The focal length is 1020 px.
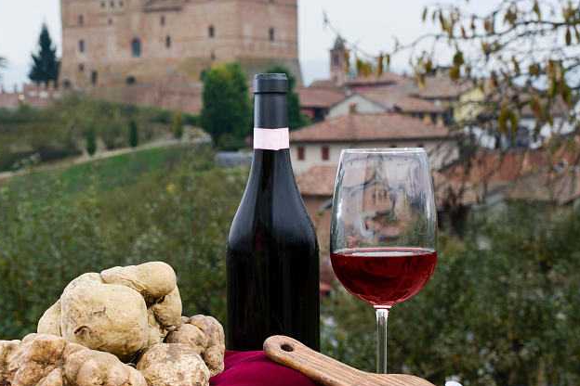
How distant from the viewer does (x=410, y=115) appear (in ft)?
27.4

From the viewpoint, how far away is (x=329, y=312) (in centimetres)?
955

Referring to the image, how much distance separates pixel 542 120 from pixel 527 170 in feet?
3.35

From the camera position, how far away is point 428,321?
858 cm

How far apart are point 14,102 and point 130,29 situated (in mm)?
7407

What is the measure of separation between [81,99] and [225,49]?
25.1 feet

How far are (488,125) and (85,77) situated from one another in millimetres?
48848

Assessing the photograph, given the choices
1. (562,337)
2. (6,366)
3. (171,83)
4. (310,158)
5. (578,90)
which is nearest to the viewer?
(6,366)

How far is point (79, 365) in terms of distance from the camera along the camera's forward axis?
1084mm

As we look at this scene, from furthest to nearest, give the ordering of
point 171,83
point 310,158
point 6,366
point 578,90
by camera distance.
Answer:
point 171,83 > point 310,158 > point 578,90 > point 6,366

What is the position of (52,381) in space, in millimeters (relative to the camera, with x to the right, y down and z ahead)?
(-254, 202, 1088)

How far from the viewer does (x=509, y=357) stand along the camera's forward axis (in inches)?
328

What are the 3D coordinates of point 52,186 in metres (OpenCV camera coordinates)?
(-2.75, -0.08, 11.76)

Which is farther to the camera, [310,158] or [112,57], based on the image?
[112,57]

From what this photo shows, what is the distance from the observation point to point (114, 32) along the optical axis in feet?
167

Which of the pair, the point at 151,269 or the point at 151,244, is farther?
the point at 151,244

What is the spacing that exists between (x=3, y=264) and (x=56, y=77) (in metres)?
44.5

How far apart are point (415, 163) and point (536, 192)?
357 inches

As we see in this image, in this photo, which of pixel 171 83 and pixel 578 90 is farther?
pixel 171 83

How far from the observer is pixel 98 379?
108cm

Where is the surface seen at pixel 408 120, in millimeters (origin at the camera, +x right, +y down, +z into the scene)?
(3190, -1969, 27715)

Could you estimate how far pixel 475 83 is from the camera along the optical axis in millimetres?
5135

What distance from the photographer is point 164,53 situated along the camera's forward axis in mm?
50493
